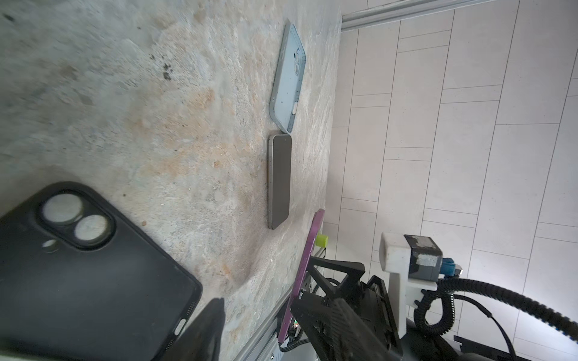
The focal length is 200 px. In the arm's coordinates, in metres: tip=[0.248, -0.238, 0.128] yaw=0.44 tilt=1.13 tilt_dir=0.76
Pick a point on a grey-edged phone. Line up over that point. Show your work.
Grey-edged phone: at (280, 140)
Spot straight below the gripper: (128, 255)
Gap right in the picture ≈ 0.220 m
Gap up in the picture ≈ 0.084 m
Picture right, in the arm's axes = (cos(yaw), sin(yaw)) = (cos(0.44), sin(0.44)) = (0.905, 0.426)
Picture up, in the arm's axes = (-sin(yaw), cos(yaw)) = (-0.426, 0.905)
Move = gap right × picture right + gap up × picture up = 0.220 × (0.905, 0.426) + 0.084 × (-0.426, 0.905) = (0.163, 0.170) m
New position = tip + move = (0.248, -0.238) + (0.163, 0.170) = (0.411, -0.068) m
Length of the move = √(0.163² + 0.170²) = 0.236 m
Lined up already (within 0.02 m)? 0.236 ≥ 0.02, so no
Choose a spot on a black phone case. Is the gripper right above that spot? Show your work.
Black phone case: at (99, 301)
Spot straight below the gripper: (128, 255)
Gap right in the picture ≈ -0.020 m
Gap up in the picture ≈ -0.021 m
Picture right, in the arm's axes = (cos(yaw), sin(yaw)) = (cos(0.44), sin(0.44)) = (0.905, 0.426)
Picture up, in the arm's axes = (-sin(yaw), cos(yaw)) = (-0.426, 0.905)
Move = gap right × picture right + gap up × picture up = -0.020 × (0.905, 0.426) + (-0.021) × (-0.426, 0.905) = (-0.009, -0.028) m
New position = tip + move = (0.248, -0.238) + (-0.009, -0.028) = (0.239, -0.266) m
Length of the move = √((-0.009)² + (-0.028)²) = 0.029 m
Lined up (within 0.02 m)? 0.029 ≥ 0.02, so no
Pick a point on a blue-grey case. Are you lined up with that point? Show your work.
Blue-grey case: at (284, 102)
Spot straight below the gripper: (128, 255)
Gap right in the picture ≈ 0.248 m
Gap up in the picture ≈ 0.145 m
Picture right, in the arm's axes = (cos(yaw), sin(yaw)) = (cos(0.44), sin(0.44)) = (0.905, 0.426)
Picture up, in the arm's axes = (-sin(yaw), cos(yaw)) = (-0.426, 0.905)
Move = gap right × picture right + gap up × picture up = 0.248 × (0.905, 0.426) + 0.145 × (-0.426, 0.905) = (0.163, 0.237) m
New position = tip + move = (0.248, -0.238) + (0.163, 0.237) = (0.411, -0.001) m
Length of the move = √(0.163² + 0.237²) = 0.288 m
Lined up (within 0.02 m)? 0.288 ≥ 0.02, so no
